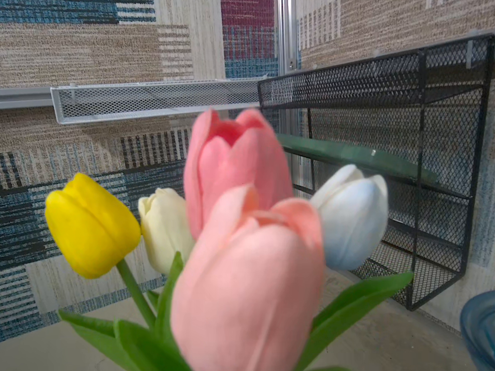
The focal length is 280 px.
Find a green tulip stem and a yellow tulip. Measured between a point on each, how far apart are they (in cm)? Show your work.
Green tulip stem: at (130, 282), depth ≈ 13.8 cm
Yellow tulip: at (94, 228), depth ≈ 12.0 cm
Gap in the image plane ≈ 2.8 cm
Depth gap = 13.8 − 12.0 = 1.8 cm
Total distance = √(gap in the image plane² + depth gap²) = √(2.8² + 1.8²) = 3.3 cm
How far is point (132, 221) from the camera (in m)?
0.132
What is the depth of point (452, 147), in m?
0.382
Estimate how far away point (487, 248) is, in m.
0.395
